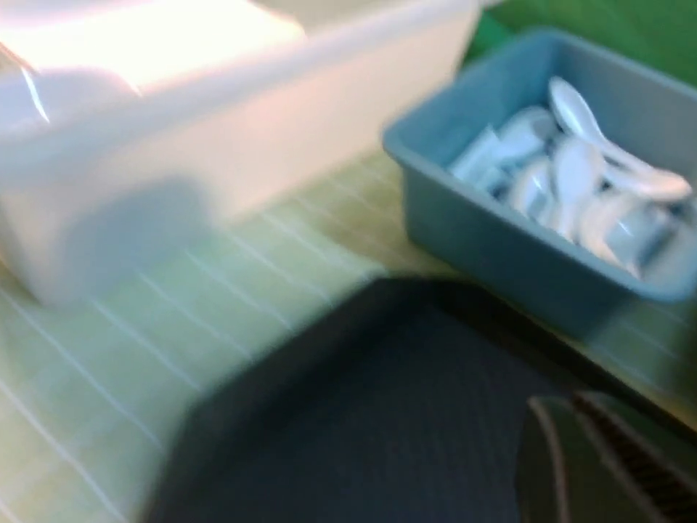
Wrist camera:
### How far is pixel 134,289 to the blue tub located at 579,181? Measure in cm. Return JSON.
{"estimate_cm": 39.0}

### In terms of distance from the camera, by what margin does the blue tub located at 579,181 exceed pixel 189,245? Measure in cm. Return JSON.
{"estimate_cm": 9.2}

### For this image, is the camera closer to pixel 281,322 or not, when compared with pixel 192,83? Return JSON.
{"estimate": false}

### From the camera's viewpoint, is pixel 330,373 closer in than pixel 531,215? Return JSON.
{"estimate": true}

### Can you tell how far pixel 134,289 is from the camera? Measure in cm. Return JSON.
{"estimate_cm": 46.5}

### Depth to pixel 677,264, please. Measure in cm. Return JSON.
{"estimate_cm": 44.0}

